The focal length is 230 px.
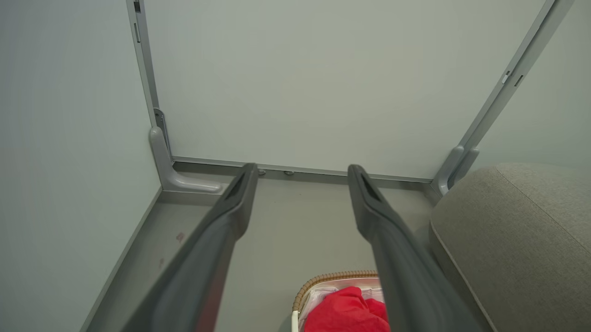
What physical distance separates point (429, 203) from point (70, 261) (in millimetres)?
1004

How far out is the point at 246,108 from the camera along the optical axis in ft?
2.065

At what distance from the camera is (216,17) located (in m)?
0.495

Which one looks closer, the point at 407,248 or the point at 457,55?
the point at 407,248

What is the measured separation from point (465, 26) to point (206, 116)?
72.2 centimetres

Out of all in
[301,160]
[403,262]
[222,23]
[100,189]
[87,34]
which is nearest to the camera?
[403,262]

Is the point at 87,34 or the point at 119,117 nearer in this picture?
the point at 87,34

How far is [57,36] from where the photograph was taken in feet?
0.814

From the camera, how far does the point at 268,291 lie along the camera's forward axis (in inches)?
20.02

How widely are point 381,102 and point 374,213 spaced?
2.124 feet

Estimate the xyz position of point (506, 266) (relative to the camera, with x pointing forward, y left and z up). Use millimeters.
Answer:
(403, -396, -208)

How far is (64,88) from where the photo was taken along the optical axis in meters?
0.269

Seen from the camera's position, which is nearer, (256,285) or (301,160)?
(256,285)

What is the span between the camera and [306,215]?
70.9 centimetres

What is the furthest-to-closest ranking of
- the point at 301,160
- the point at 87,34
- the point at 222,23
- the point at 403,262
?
the point at 301,160
the point at 222,23
the point at 87,34
the point at 403,262

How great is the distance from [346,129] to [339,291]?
449mm

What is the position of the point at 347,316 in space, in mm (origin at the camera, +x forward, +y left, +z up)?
(358, -83, -261)

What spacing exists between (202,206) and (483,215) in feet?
2.321

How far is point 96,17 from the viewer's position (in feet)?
1.003

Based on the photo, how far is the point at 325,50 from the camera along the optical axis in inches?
22.01

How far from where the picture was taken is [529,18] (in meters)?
0.551

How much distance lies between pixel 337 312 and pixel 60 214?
43.2 centimetres

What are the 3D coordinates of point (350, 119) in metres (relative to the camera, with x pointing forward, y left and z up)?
(0.680, -0.164, 0.116)
